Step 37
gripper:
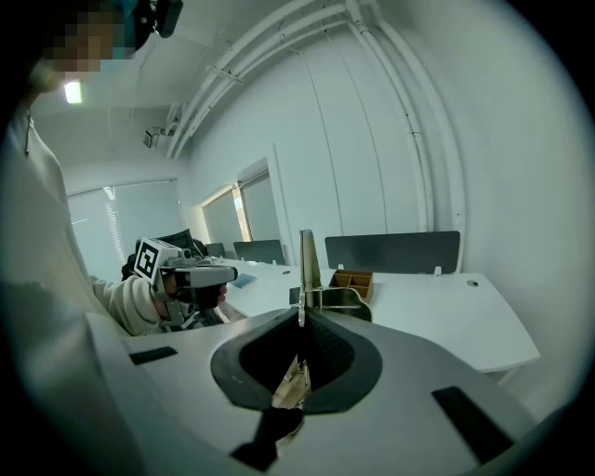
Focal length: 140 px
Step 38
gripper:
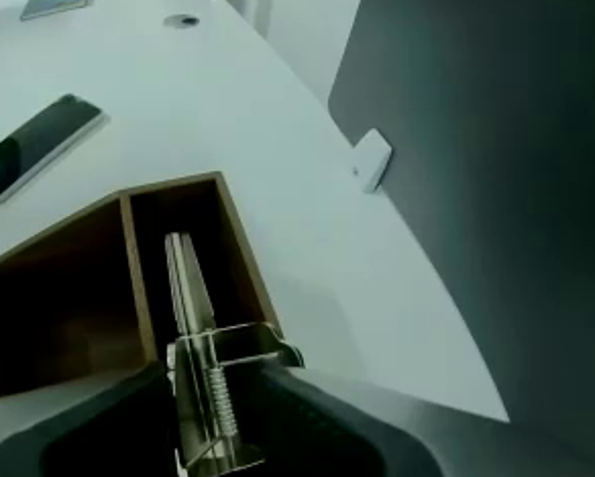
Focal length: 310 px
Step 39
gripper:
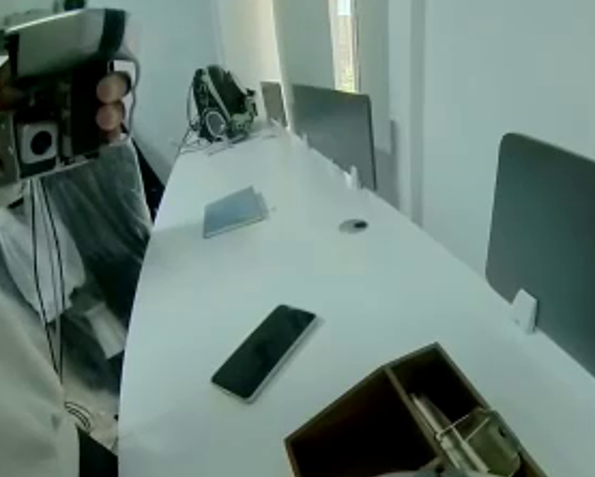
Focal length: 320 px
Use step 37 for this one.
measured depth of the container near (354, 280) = 2.1 ft
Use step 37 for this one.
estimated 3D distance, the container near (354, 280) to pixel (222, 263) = 5.2 ft
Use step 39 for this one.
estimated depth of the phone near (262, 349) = 1.5 ft
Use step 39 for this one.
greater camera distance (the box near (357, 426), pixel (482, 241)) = pixel (482, 241)
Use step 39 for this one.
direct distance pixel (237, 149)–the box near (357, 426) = 4.8 ft
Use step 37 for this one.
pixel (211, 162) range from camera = 5.6 ft
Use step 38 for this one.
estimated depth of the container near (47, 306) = 0.6 ft
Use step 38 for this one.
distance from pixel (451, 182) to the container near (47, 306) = 1.1 ft
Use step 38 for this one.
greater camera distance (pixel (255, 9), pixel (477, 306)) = pixel (255, 9)
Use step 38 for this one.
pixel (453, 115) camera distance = 0.8 ft
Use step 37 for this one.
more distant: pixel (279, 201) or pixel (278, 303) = pixel (279, 201)
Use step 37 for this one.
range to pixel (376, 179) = 2.6 ft
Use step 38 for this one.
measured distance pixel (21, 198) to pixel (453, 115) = 1.3 ft
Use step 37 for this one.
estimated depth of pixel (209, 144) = 5.5 ft
